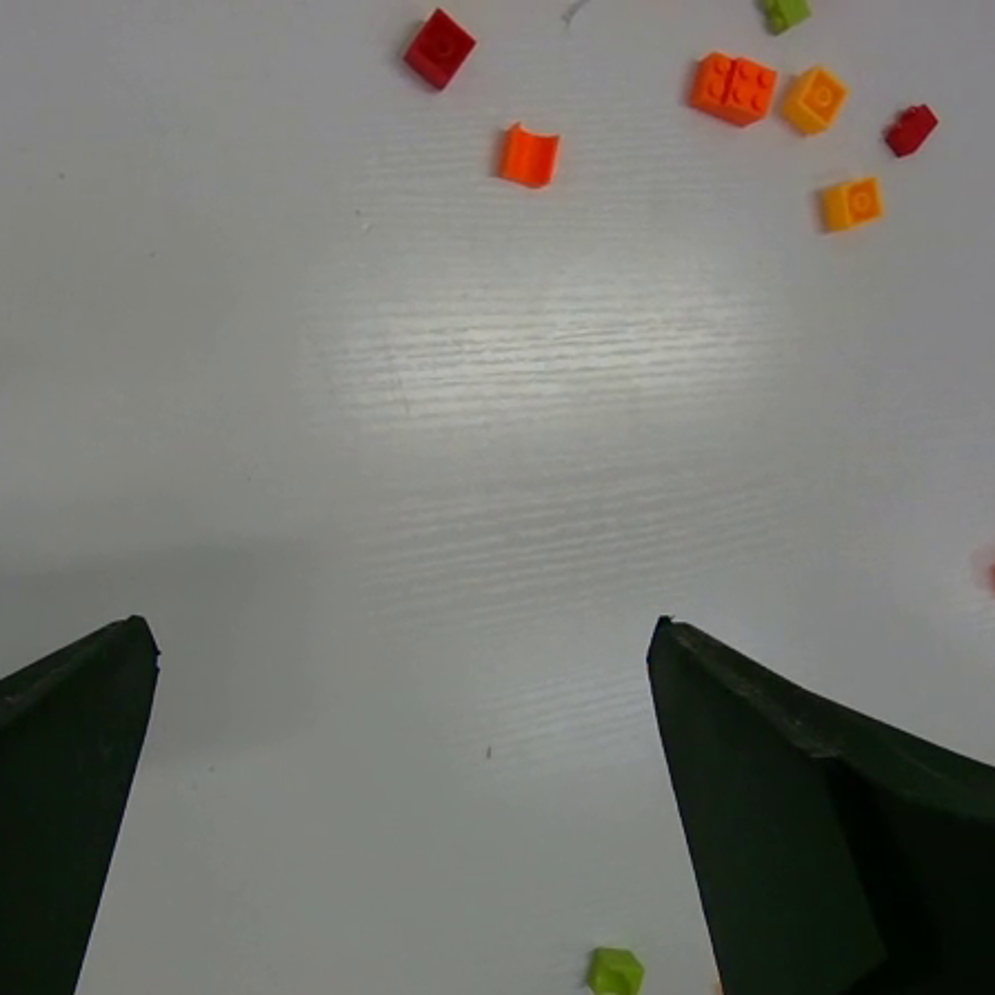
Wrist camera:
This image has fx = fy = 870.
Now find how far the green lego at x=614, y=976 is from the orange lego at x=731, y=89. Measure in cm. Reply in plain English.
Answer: My estimate is 33.4 cm.
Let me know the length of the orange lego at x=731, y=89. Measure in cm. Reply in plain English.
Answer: It measures roughly 2.7 cm.
